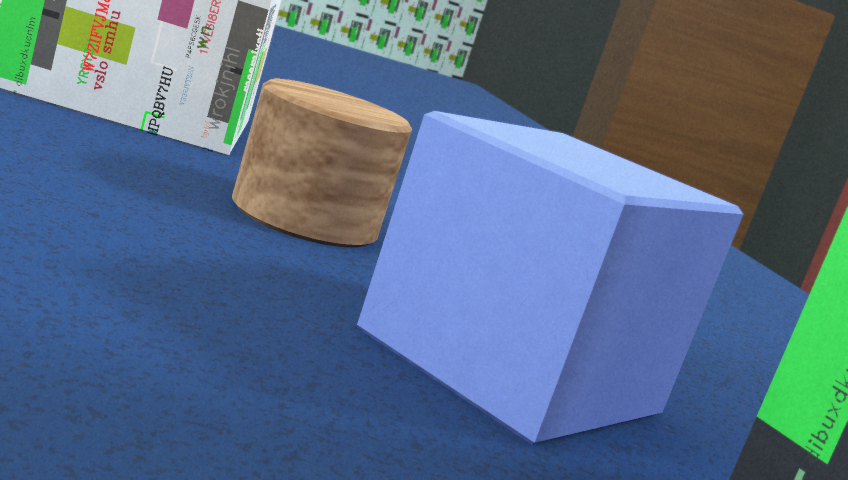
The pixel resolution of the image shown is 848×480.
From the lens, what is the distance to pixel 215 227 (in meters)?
0.26

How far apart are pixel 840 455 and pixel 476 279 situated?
0.240ft

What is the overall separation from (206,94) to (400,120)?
0.08m

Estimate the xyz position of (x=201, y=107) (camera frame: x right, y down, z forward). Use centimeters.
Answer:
(-7.2, -4.3, 33.1)

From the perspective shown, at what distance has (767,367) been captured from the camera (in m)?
0.30

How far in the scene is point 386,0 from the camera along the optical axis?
175.41 inches

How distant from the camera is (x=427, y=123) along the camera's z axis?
0.683ft

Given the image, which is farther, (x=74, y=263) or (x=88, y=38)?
(x=88, y=38)

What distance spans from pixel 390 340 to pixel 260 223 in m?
0.07

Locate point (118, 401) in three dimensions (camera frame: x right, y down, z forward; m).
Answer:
(-0.047, 0.025, 0.158)

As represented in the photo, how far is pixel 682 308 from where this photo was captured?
0.21 metres

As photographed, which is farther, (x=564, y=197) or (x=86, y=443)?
(x=564, y=197)

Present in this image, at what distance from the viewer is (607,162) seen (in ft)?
0.71

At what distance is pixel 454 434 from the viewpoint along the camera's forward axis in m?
0.19

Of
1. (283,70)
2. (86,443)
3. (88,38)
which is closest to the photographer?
(86,443)

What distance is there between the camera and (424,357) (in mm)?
208

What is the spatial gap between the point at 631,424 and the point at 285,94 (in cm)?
12.2
